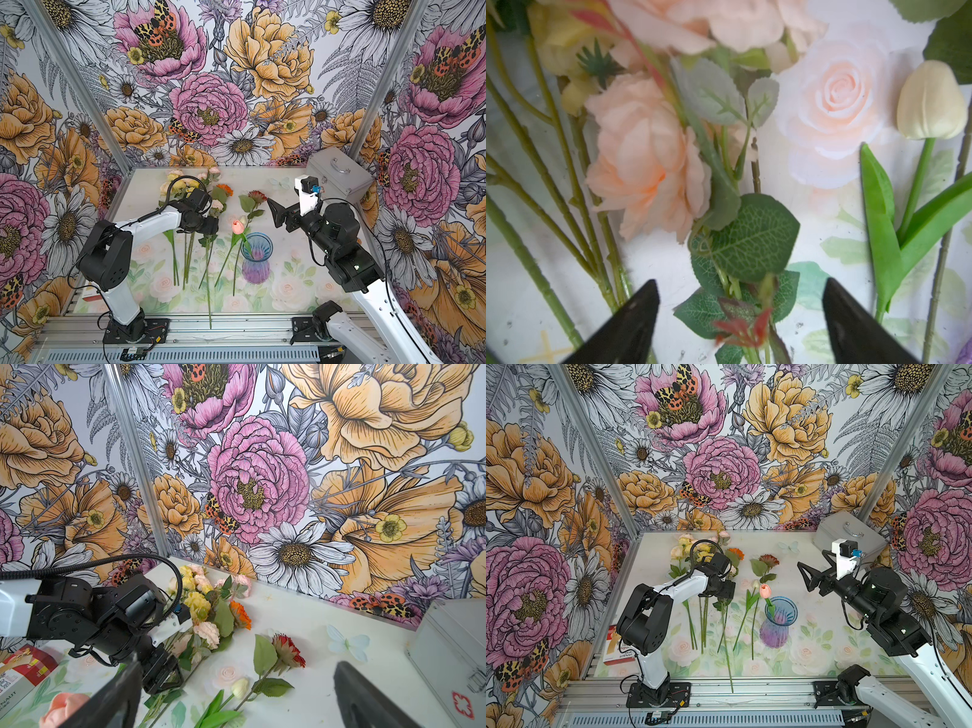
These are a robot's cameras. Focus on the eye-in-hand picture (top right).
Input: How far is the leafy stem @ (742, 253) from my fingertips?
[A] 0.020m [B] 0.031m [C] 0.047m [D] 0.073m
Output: [B] 0.031m
